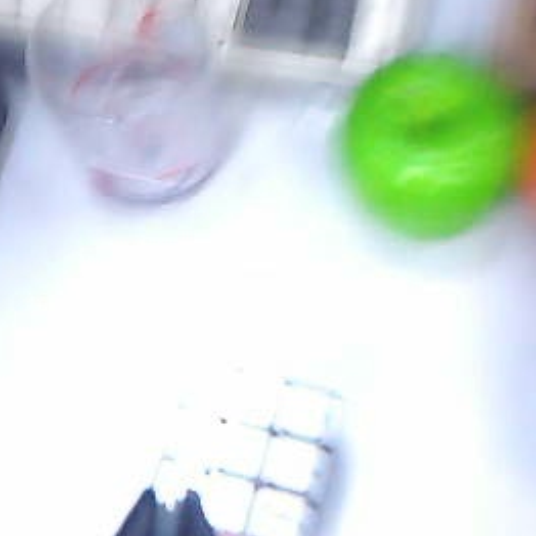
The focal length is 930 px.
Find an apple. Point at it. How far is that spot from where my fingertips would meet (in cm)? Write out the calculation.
Where the fingertips would meet: at (168, 506), depth ≈ 9.6 cm
Apple: at (436, 127), depth ≈ 38.5 cm
Forward = object depth − fingertip depth = 38.5 − 9.6 = 28.9 cm
Right of the fingertips ≈ 8.4 cm
Down from the fingertips ≈ -4.4 cm
Total distance = √(forward² + right² + down²) = √(28.9² + 8.4² + (-4.4)²) = 30.4 cm
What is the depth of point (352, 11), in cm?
44.6
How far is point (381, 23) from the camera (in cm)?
44.2
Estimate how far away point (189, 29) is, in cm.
41.7
